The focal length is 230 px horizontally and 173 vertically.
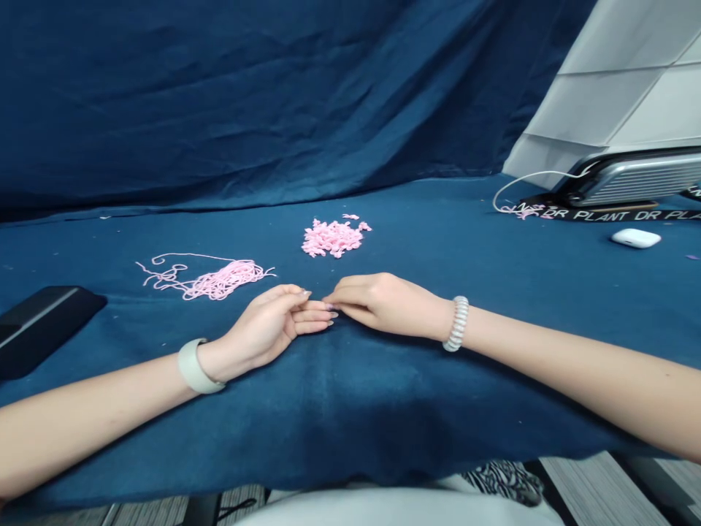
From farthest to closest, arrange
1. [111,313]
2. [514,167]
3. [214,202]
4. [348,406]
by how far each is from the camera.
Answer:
[514,167], [214,202], [111,313], [348,406]

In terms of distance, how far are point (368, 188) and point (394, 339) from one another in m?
0.53

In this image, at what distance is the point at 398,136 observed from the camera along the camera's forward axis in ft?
1.67

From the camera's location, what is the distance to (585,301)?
0.31 m

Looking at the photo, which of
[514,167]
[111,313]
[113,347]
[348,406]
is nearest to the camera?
[348,406]

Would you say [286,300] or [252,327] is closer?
[252,327]

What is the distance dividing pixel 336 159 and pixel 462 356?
0.57m

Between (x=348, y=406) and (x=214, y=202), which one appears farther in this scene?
(x=214, y=202)

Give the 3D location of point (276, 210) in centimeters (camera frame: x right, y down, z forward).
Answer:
(-18.4, -17.3, 55.2)

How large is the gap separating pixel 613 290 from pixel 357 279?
340 mm

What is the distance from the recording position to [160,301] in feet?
1.03

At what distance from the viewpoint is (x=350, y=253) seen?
393mm

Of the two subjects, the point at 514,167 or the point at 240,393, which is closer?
the point at 240,393

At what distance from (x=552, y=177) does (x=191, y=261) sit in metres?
0.82

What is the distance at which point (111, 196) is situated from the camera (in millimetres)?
576

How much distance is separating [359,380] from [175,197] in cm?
71.3

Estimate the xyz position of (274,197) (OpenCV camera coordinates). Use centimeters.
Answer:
(-19.7, -22.5, 58.1)

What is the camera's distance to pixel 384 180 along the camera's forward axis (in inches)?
24.50

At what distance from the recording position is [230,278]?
0.34 meters

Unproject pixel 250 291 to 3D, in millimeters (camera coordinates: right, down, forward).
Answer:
(-149, 56, 329)

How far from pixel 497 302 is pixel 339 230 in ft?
0.92

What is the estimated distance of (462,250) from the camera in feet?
1.28

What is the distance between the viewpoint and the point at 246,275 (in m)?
0.35
